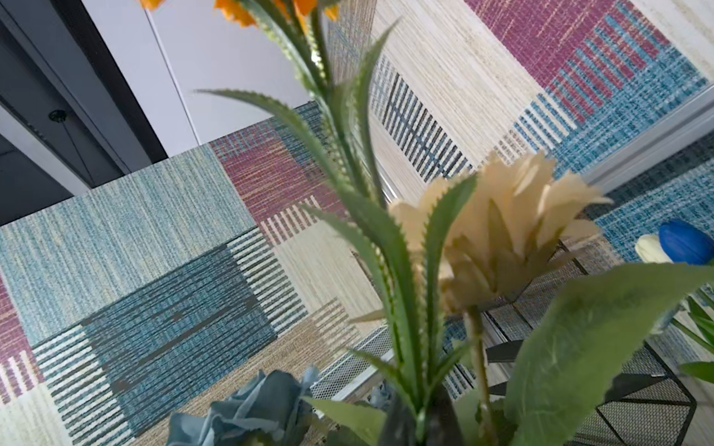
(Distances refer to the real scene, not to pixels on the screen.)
[INFO] point [200, 292] / point [660, 14] distance: 827 millimeters.
[INFO] measured depth of point [200, 292]: 808 millimeters.
[INFO] point [81, 82] distance from lens: 2542 millimeters.
[INFO] farther from camera (point [311, 305] vs point [660, 14]): Point [311, 305].
[INFO] point [311, 305] / point [120, 338] distance: 331 millimeters.
